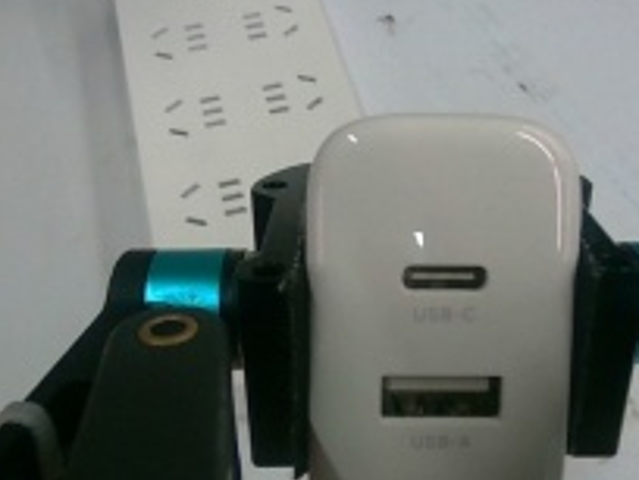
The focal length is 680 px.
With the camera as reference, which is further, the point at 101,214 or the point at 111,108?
the point at 111,108

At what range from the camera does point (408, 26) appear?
0.333 metres

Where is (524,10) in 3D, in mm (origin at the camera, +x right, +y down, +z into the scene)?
(103, -114, 337)

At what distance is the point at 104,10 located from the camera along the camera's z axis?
1.133 feet

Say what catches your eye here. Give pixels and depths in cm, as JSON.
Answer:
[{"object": "white rounded USB wall charger", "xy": [436, 330], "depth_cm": 9.0}]

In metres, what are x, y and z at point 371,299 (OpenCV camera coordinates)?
(0.007, 0.008, 0.091)

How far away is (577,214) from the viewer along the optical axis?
3.55 inches

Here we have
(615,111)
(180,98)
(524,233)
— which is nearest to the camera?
(524,233)

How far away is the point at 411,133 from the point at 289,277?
0.026 m

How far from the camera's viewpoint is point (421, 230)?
91mm

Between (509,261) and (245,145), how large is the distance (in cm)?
18.3

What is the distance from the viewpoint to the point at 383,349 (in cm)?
9.1

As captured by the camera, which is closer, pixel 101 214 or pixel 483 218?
pixel 483 218

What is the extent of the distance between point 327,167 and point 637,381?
19.2cm

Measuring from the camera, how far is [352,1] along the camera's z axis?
34.3 cm

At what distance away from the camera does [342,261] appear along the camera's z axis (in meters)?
0.091

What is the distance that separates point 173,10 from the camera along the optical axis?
11.83 inches

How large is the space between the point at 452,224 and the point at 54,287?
21.3cm
